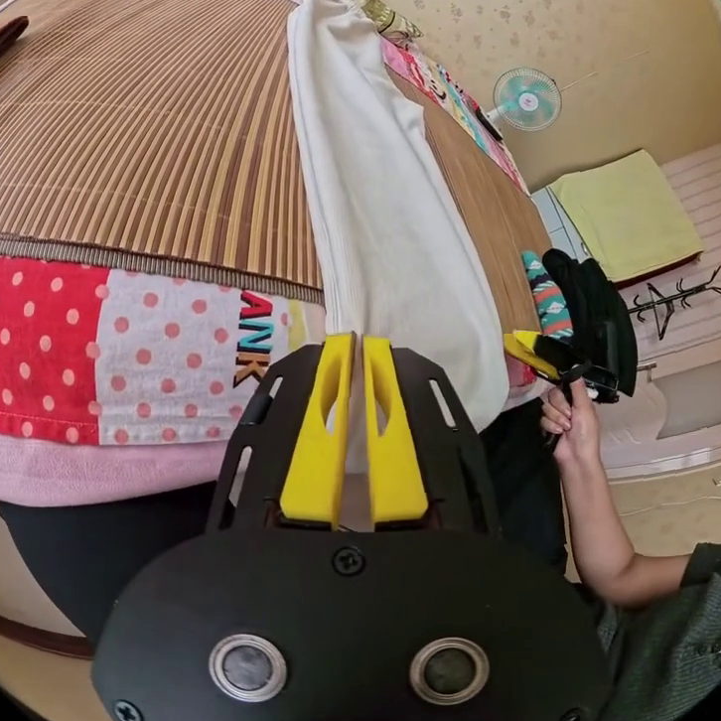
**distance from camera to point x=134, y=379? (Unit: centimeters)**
Close to 15.2 centimeters.

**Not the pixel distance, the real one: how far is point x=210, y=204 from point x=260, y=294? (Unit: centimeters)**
That's roughly 9.1 centimeters.

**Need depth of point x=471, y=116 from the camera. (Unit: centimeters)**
About 95.0 centimeters from the camera.

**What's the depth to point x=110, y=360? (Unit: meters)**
Its depth is about 0.140 meters.

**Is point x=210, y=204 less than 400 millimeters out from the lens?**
Yes

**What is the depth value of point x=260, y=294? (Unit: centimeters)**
The depth is 21.2 centimeters.

